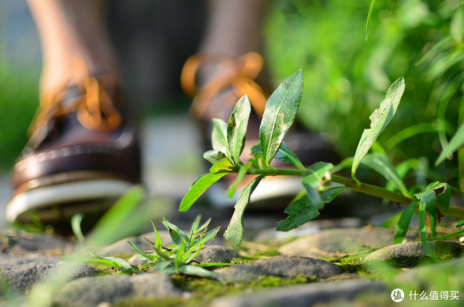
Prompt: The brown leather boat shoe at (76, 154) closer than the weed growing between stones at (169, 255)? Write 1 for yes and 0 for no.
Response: 0

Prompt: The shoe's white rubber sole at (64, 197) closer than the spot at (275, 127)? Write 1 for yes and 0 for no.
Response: 0

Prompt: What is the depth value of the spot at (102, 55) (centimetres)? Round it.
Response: About 51 centimetres.

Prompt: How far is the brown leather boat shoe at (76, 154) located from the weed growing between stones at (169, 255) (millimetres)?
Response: Estimated: 186 millimetres.

